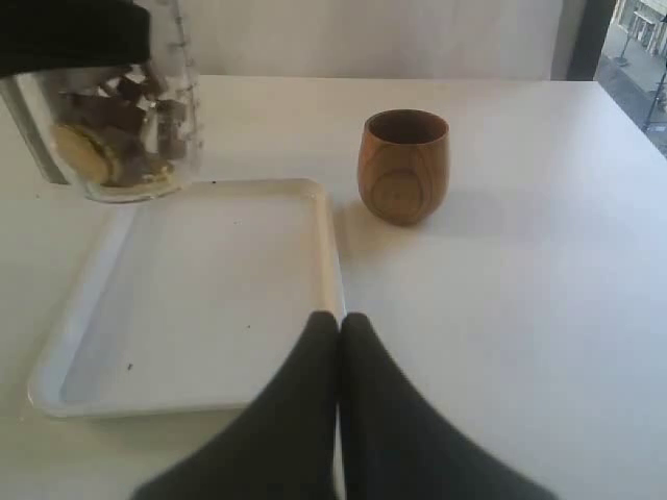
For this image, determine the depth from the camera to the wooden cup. 16.3 inches.
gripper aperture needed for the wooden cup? 3.0 inches.
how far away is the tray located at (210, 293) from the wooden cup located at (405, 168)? 7.1 inches.
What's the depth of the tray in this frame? 15.0 inches.
